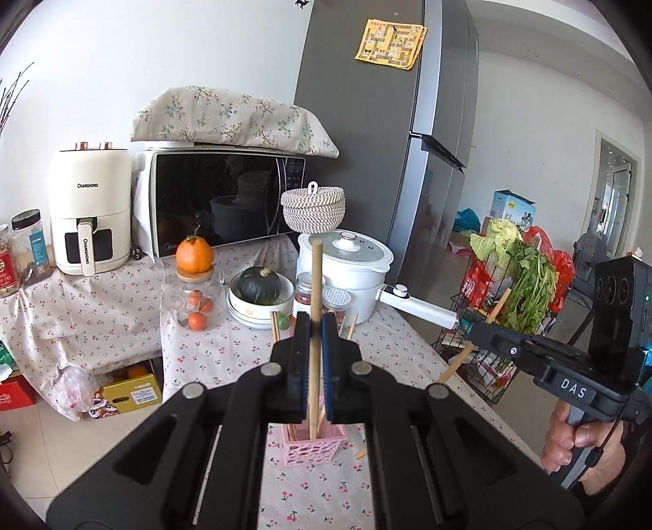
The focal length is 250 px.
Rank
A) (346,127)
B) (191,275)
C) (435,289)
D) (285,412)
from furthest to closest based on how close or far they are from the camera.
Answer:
(435,289) > (346,127) > (191,275) > (285,412)

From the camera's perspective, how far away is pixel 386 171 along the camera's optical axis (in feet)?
2.46

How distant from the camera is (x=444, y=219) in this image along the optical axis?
43.83 inches

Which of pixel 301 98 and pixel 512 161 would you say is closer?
pixel 301 98

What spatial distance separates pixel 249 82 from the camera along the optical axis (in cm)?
78.2

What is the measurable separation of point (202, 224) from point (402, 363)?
57.9 cm

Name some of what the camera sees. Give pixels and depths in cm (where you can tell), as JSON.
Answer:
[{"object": "desk", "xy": [212, 358], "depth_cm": 43.3}, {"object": "green squash", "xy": [261, 285], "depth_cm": 54.1}, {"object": "microwave", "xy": [220, 204], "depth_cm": 58.9}, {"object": "wooden chopstick", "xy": [314, 310]}, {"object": "air fryer", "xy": [89, 212]}, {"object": "pink basket", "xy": [311, 448], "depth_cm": 24.7}]

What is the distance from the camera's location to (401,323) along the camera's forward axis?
64.2 cm

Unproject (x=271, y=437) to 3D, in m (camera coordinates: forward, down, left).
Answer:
(0.311, 0.281, 0.068)

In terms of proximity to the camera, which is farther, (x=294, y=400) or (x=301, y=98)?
(x=301, y=98)

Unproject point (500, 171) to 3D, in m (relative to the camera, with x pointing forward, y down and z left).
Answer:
(2.115, -0.948, -2.070)

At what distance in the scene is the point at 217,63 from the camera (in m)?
0.65

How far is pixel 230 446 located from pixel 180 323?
1.746 feet

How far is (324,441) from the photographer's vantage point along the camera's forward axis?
0.769 ft

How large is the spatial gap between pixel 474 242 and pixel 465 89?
33.32 inches

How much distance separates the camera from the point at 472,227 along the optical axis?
2342 millimetres

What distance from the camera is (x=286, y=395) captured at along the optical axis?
0.236 feet

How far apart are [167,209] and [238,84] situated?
2.012ft
